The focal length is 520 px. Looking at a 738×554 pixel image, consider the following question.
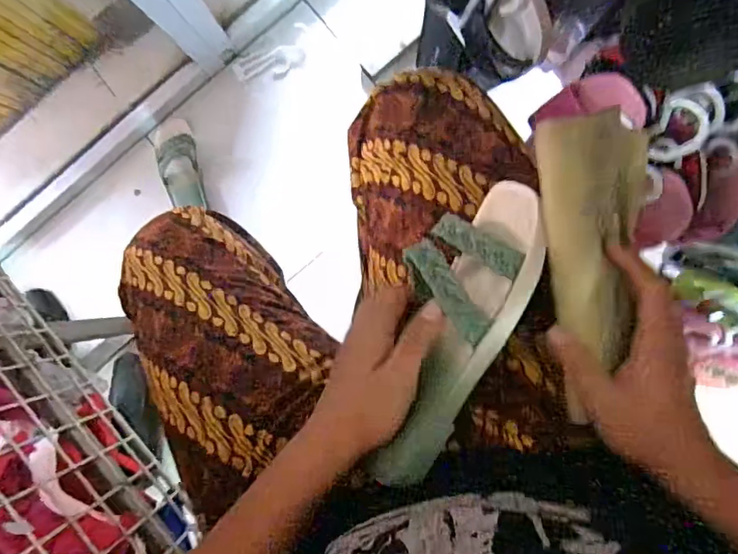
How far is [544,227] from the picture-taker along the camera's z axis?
335 millimetres

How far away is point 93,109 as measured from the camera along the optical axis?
102.8 cm

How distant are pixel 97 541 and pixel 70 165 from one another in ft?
2.446

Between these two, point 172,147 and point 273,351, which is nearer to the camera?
point 273,351

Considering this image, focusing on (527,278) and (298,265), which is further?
(298,265)

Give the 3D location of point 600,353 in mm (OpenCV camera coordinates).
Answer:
(153, 51, 345)

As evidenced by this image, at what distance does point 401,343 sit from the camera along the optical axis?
346 millimetres

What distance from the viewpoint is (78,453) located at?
66.1cm

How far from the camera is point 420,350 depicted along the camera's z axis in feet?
1.127

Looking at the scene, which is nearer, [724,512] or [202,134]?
[724,512]

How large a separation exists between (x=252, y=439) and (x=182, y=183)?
700 mm

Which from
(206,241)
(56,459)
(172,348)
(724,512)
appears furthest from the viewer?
(56,459)

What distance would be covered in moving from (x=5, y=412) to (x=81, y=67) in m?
0.711

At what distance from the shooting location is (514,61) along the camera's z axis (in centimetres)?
55.5

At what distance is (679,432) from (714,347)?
0.333 meters

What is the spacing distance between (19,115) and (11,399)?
0.713 meters

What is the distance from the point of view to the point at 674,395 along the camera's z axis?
13.19 inches

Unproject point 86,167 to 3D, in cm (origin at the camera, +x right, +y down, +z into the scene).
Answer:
(-55.6, -21.5, 102.7)

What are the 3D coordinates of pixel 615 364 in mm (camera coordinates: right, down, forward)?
(163, 57, 345)

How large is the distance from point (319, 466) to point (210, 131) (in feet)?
2.691

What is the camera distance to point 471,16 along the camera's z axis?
0.544 metres

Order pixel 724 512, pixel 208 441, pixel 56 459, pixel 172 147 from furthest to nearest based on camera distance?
1. pixel 172 147
2. pixel 56 459
3. pixel 208 441
4. pixel 724 512

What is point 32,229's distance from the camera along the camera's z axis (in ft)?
3.307
